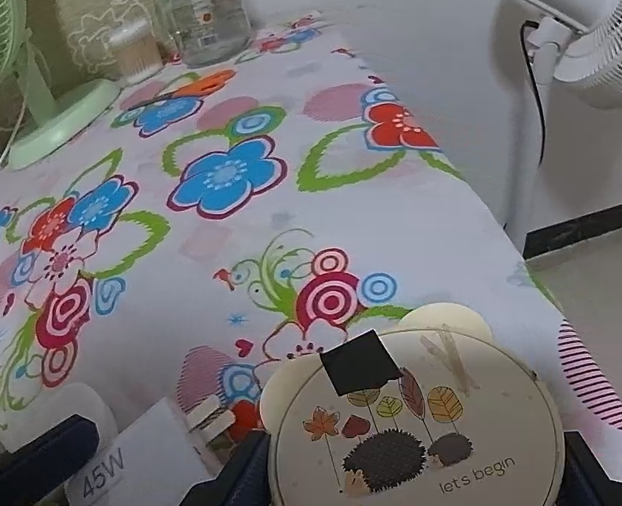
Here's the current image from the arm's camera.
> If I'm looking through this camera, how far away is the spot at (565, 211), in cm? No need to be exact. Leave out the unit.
98
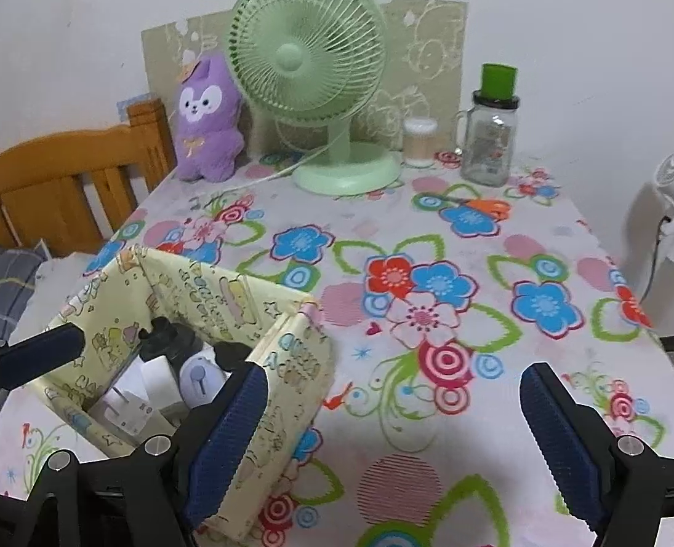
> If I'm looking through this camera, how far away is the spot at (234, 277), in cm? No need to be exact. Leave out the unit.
27
